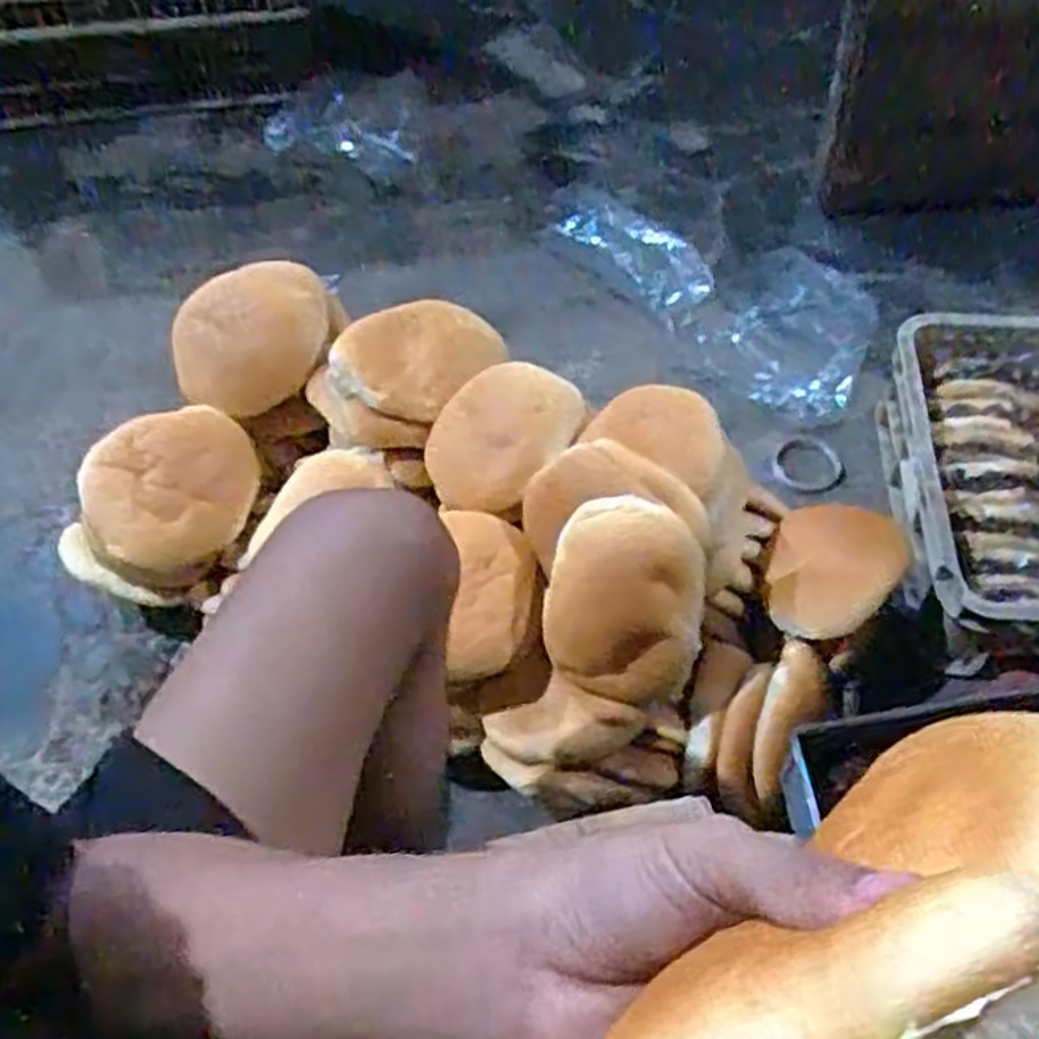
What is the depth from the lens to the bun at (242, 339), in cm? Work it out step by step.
Opposite edges: (170, 339), (329, 339)
True span parallel to the image plane ≈ 17.8 cm
Apparent span = 329 - 170 = 159 px
Focal length ≈ 950 px
Distance from the camera = focal length * true span / apparent span = 950 * 17.8 / 159 = 106.4 cm
